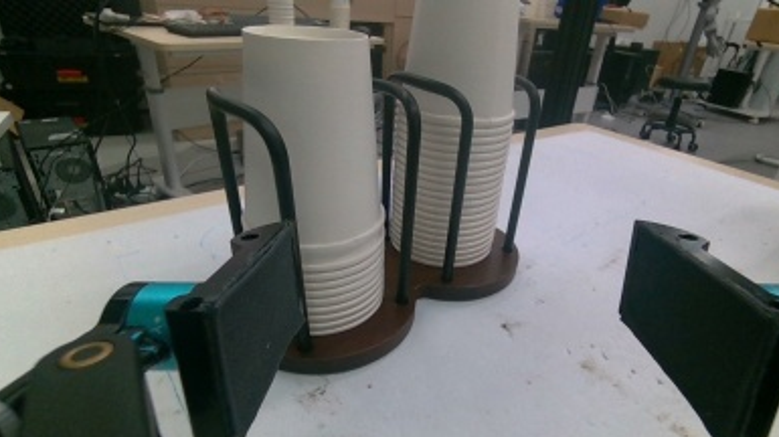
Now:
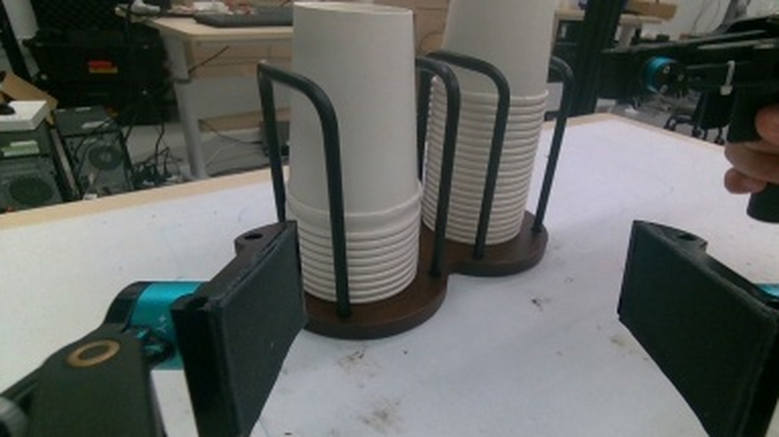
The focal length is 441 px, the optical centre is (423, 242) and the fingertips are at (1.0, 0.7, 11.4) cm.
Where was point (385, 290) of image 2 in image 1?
[347, 321]
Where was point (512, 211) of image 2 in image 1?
[480, 233]
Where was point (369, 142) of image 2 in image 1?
[324, 172]
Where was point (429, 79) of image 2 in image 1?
[393, 102]
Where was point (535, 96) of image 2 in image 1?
[500, 117]
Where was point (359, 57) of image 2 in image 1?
[311, 86]
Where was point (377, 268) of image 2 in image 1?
[338, 299]
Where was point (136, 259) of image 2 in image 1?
[89, 291]
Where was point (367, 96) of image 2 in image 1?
[320, 125]
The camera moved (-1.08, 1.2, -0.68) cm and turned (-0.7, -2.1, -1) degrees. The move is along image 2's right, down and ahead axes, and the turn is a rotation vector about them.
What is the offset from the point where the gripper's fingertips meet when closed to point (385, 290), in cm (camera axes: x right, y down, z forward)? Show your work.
In image 1: (347, 321)
Lens distortion: small
Corrected for the turn = (347, 321) rotated by (0.7, 2.1, 1) degrees = (362, 314)
Shift in y = 314 − 290 = 24 px
Pixels from centre = 314 − 242 = 72 px
Depth = (focal length × move down − pixels from centre × move ahead) ÷ shift = (441 × 1.2 − 72 × (-0.68)) ÷ 24 = (529.2 − (-48.96)) ÷ 24 = 578.16 ÷ 24 = 24.1 cm
Right of the camera = (x − centre x) × depth ÷ focal length = (385 − 423) × 24.1 ÷ 441 = -2.1 cm
Down from the camera = (y − centre y) × depth ÷ focal length = (290 − 242) × 24.1 ÷ 441 = 2.6 cm
From the fingertips = (right, down, depth) − fingertips = (-2.1, 2.6, 24.1) − (1.0, 0.7, 11.4) = (-3.1, 1.9, 12.7) cm
Between the fingers? no
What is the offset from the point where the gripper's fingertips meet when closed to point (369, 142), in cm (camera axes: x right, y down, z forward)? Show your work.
In image 1: (324, 172)
Lens distortion: small
Corrected for the turn = (324, 172) rotated by (0.7, 2.1, 1) degrees = (342, 165)
Shift in x = 342 − 369 = -27 px
Pixels from centre = 342 − 423 = -81 px
Depth = (focal length × move right − pixels from centre × move ahead) ÷ shift = (441 × (-1.08) − (-81) × (-0.68)) ÷ (-27) = (-476.28 − 55.08) ÷ (-27) = -531.36 ÷ (-27) = 19.7 cm
Right of the camera = (x − centre x) × depth ÷ focal length = (369 − 423) × 19.7 ÷ 441 = -2.4 cm
Down from the camera = (y − centre y) × depth ÷ focal length = (142 − 242) × 19.7 ÷ 441 = -4.5 cm
From the fingertips = (right, down, depth) − fingertips = (-2.4, -4.5, 19.7) − (1.0, 0.7, 11.4) = (-3.4, -5.2, 8.3) cm
Between the fingers? no
